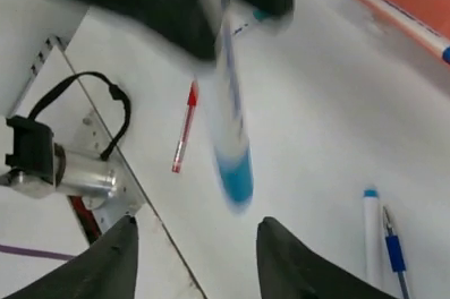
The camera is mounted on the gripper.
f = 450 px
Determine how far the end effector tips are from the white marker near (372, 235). 273 mm.
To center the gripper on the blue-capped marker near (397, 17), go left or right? Right.
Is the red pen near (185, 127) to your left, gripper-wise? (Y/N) Y.
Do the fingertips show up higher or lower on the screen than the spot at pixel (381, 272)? Higher.
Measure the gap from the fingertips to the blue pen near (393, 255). 266 mm.
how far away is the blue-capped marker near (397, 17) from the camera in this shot 313 mm.
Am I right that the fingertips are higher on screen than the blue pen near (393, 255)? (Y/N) Y.
